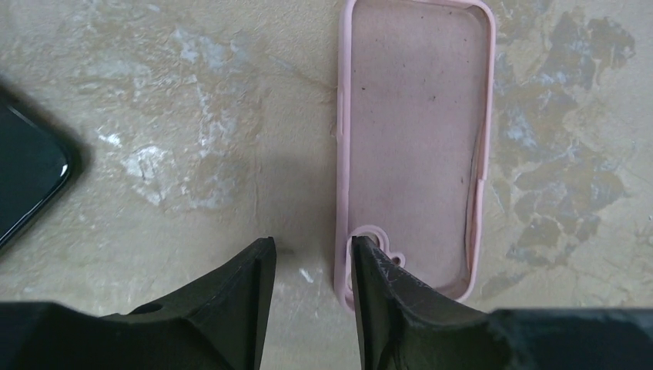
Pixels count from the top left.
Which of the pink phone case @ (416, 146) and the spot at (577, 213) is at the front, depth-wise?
The pink phone case @ (416, 146).

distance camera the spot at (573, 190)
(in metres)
0.196 metres.

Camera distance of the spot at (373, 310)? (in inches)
3.6 inches.

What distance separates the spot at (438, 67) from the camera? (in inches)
6.3 inches.

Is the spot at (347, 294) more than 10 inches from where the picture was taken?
No.

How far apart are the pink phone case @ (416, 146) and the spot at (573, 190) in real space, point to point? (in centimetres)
10.9 centimetres.

